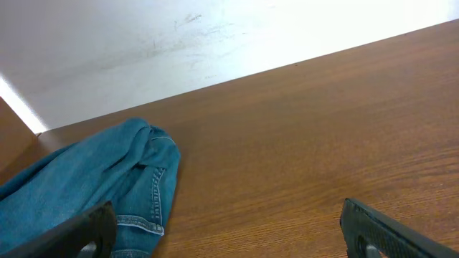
<question>How far apart are the fingertips and the jeans at (85,178) (cm)?</question>
<answer>25.7 centimetres</answer>
